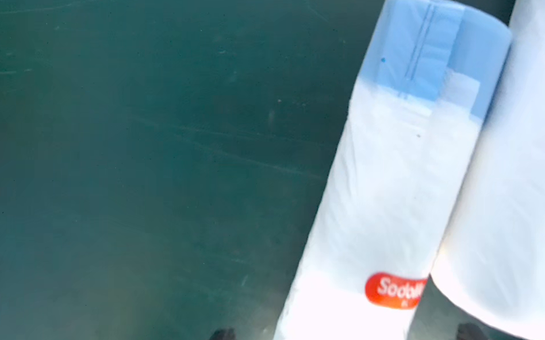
Depth reading at the white roll located at (373, 199)?
1. 3.1 centimeters 2. 6.0 centimeters 3. 11.5 centimeters
-> 3. 11.5 centimeters
Which of the point at (487, 90) or the point at (272, 293) is the shorter distance from the camera?
1. the point at (487, 90) 2. the point at (272, 293)
-> 1. the point at (487, 90)
So is the point at (350, 274) further from the camera than 5 centimeters, would you say?
1. Yes 2. No
-> 1. Yes
Camera-to-point at (291, 214) range?
1. 11.6 centimeters 2. 16.6 centimeters
-> 2. 16.6 centimeters
How far away does the point at (332, 60) sit from the point where this was shot?
1. 15.7 centimeters 2. 3.9 centimeters 3. 2.0 centimeters 4. 7.9 centimeters
-> 1. 15.7 centimeters
Distance of the point at (174, 93) from the lens?
1. 48.3 centimeters 2. 29.1 centimeters 3. 17.5 centimeters
-> 3. 17.5 centimeters
Say how far the white roll located at (373, 199) is from the point at (487, 90).
1. 4.5 centimeters 2. 2.9 centimeters 3. 1.9 centimeters
-> 1. 4.5 centimeters
Guess how far the point at (203, 197) is from the lens.
1. 32.0 centimeters 2. 17.6 centimeters
-> 2. 17.6 centimeters
